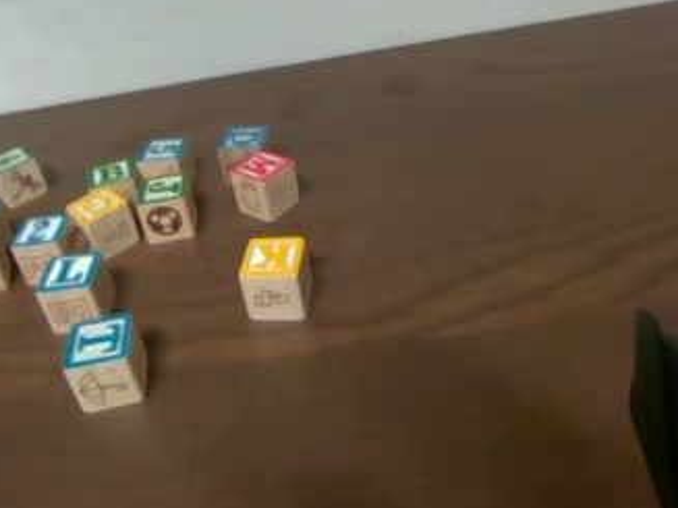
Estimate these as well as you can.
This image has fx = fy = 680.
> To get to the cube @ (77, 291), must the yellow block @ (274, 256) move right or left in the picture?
left
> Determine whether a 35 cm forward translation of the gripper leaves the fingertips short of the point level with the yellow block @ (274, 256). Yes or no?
no
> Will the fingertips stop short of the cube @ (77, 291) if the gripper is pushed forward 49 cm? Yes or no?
no
